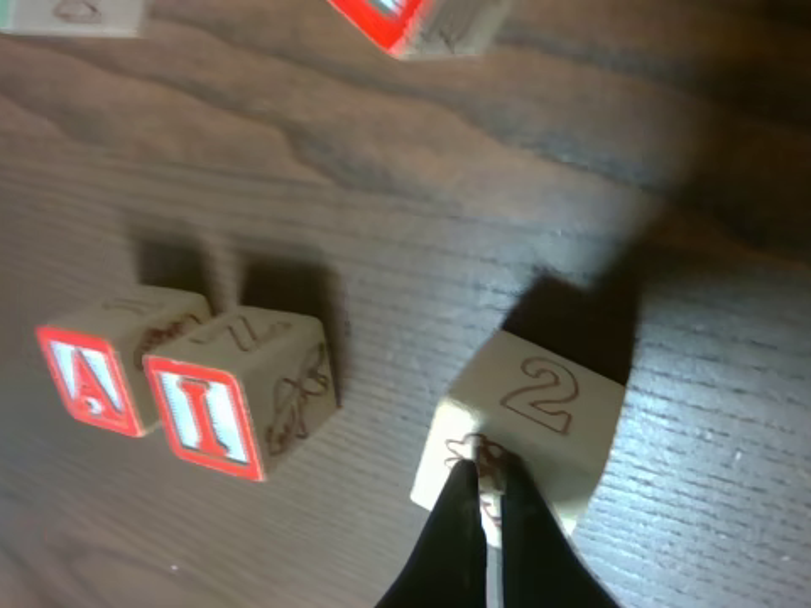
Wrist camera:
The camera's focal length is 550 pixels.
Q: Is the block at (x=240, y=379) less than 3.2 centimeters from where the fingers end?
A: No
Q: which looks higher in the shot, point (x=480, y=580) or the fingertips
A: The fingertips
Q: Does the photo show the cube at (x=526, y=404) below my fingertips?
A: No
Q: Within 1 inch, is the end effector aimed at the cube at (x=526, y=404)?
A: Yes
